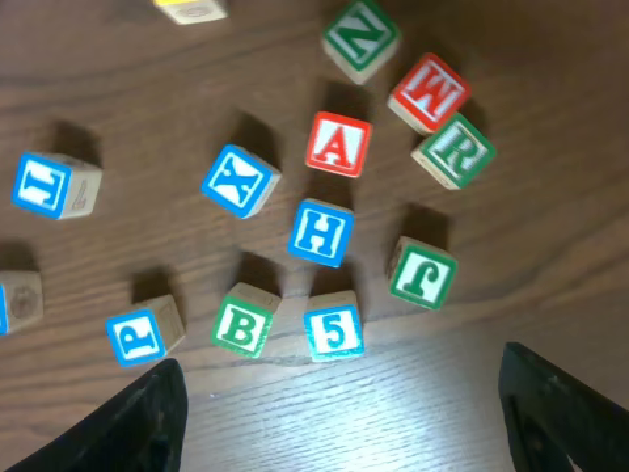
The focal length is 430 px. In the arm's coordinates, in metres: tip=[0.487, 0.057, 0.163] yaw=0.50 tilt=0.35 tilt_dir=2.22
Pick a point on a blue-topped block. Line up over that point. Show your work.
Blue-topped block: pixel (319, 240)
Where the gripper would land: (347, 268)
Offset right in the picture ≈ -0.015 m
Offset up in the picture ≈ 0.019 m
Picture right, in the arm's axes = (cos(yaw), sin(yaw)) = (cos(0.50), sin(0.50)) = (0.878, 0.479)
Picture up, in the arm's axes = (-sin(yaw), cos(yaw)) = (-0.479, 0.878)
Move = offset right × picture right + offset up × picture up = -0.015 × (0.878, 0.479) + 0.019 × (-0.479, 0.878) = (-0.022, 0.009) m
Goal = tip + move = (0.487, 0.057) + (-0.022, 0.009) = (0.465, 0.066) m
Distance to move = √((-0.022)² + 0.009²) = 0.024 m
Lined up before moving (within 0.02 m)? 0.024 ≥ 0.02, so no
